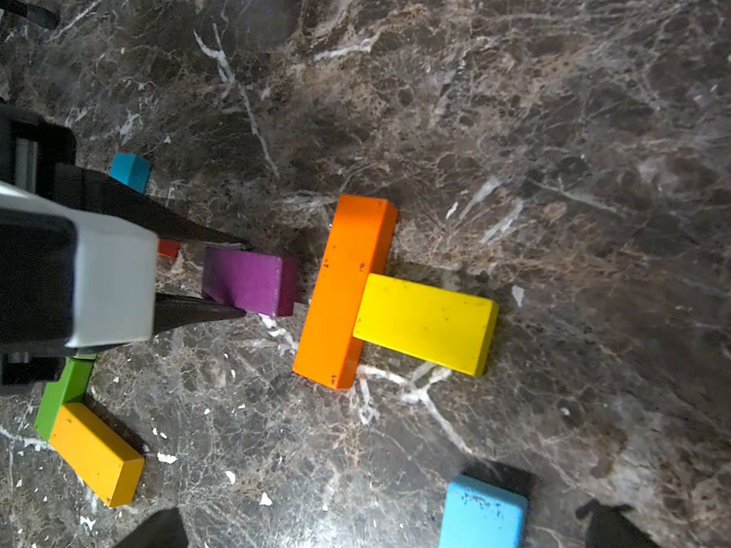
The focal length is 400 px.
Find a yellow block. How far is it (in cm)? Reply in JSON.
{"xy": [435, 324], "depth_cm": 17.0}
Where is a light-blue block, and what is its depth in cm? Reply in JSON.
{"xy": [486, 512], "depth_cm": 14.9}
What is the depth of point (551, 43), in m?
0.181
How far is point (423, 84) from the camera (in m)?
0.210
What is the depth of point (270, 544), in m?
0.208
